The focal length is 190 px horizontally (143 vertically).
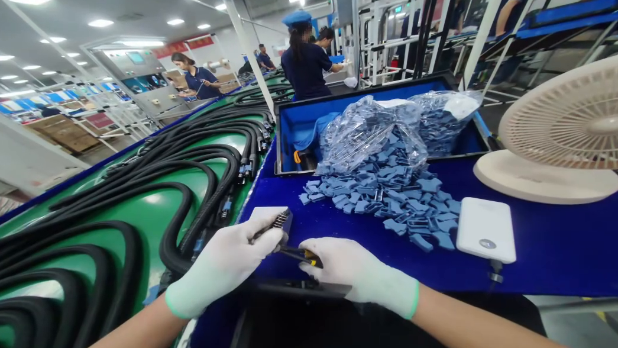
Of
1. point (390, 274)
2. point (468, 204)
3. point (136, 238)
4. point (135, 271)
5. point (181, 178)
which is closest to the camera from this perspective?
point (390, 274)

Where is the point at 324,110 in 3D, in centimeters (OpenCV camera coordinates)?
(6.1, -35.1, 80.6)

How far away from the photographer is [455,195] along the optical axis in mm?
556

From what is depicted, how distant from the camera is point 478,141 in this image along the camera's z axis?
578 millimetres

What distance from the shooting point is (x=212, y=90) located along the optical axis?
10.437 ft

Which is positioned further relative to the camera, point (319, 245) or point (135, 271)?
point (135, 271)

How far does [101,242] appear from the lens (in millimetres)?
584

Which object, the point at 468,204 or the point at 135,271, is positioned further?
the point at 135,271

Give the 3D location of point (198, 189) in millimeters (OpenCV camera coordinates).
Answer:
(-462, 85, 749)

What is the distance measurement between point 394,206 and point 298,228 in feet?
0.737

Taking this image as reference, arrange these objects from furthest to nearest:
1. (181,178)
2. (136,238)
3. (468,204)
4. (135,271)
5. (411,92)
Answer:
(181,178), (411,92), (136,238), (135,271), (468,204)

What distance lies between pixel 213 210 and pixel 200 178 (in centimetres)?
34.1

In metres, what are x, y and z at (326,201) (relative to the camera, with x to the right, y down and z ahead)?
(0.045, 0.098, 0.495)

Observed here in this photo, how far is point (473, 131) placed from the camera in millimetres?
586

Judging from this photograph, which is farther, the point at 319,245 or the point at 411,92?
the point at 411,92

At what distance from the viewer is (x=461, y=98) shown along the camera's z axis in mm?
533

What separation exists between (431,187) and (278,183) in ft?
1.341

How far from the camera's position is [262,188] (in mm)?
598

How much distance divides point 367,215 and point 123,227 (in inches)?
32.11

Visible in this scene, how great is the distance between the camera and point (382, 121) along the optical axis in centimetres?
51.0

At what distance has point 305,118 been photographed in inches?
32.99

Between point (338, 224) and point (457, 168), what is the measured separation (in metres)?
0.446

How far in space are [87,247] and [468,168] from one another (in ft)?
4.146
